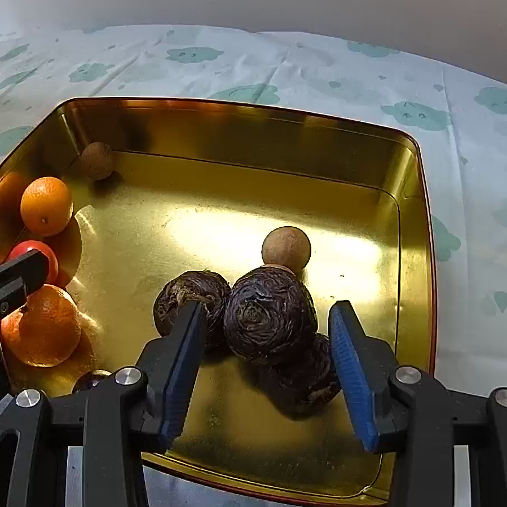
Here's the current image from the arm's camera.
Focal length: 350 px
**To grasp the dark wrinkled passion fruit at (269, 312), what opening width is needed? In cm, please. A rough figure will do.**
4

**Is it the small brown fruit at (289, 248) or the dark wrinkled passion fruit at (269, 312) that's closer to the camera?**
dark wrinkled passion fruit

**Work out how far the small brown fruit at (289, 248) is from the dark wrinkled passion fruit at (269, 312). In cm, please. A rough figure will do.**
5

